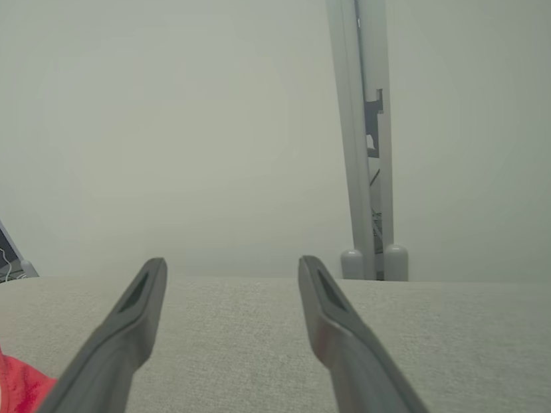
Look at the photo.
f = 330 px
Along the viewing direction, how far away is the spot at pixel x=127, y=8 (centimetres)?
~53.9cm
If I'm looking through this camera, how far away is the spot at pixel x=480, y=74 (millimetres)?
~468mm
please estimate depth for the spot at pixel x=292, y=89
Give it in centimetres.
~52.8cm
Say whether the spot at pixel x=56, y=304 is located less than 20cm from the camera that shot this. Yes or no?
no
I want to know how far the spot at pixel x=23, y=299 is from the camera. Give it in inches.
~17.0in
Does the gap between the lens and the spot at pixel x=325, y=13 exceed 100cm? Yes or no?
no
